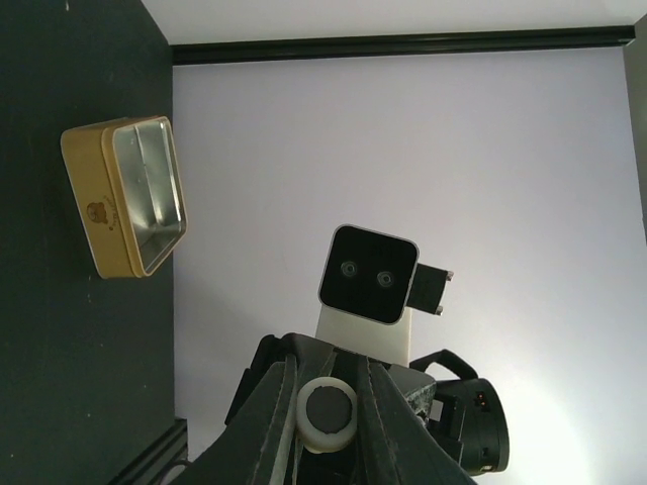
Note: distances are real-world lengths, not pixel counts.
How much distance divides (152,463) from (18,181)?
0.459 m

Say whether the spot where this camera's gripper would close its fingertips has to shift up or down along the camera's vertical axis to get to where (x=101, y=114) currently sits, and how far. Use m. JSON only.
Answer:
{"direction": "up", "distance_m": 0.202}

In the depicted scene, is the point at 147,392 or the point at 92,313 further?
the point at 147,392

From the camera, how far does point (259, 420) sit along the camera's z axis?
0.066 metres

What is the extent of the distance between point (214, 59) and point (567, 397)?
3.200 ft

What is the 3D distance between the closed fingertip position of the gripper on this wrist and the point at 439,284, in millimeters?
116

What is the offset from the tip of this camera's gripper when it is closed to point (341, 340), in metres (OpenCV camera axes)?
(0.008, 0.015, 0.106)

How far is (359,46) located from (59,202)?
639mm

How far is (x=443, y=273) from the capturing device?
197 mm

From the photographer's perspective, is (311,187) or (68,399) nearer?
(68,399)

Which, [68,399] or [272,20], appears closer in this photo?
[68,399]

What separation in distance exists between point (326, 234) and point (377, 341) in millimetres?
593

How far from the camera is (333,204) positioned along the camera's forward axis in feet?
2.612

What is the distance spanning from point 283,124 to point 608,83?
69.0cm

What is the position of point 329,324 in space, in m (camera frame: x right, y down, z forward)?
(0.002, 0.041, 0.203)

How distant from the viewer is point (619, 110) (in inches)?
32.42

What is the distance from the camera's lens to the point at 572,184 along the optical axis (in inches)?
31.73

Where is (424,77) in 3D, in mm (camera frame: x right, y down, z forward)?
(207, -352, 826)

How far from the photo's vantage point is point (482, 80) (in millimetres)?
827

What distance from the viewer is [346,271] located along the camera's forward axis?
7.65 inches

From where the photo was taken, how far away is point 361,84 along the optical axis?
0.823m

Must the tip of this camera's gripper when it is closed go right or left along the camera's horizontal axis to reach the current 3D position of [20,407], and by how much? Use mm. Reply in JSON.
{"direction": "left", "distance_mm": 273}

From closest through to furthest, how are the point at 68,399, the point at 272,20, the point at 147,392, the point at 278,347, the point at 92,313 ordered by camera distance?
the point at 278,347 → the point at 68,399 → the point at 92,313 → the point at 147,392 → the point at 272,20

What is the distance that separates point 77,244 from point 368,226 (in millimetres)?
506

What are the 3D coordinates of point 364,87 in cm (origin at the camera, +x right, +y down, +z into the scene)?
(8.2, -32.8, 82.3)

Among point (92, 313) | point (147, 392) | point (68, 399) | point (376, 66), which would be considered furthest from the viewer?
point (376, 66)

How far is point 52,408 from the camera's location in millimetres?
390
